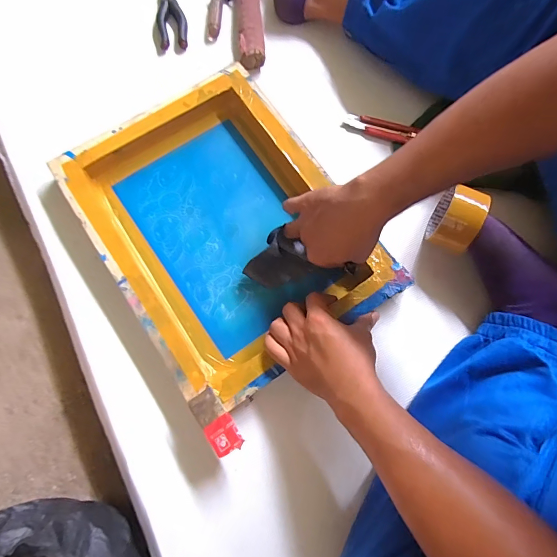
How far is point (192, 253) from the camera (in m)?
0.481
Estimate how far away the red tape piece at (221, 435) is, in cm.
42.3
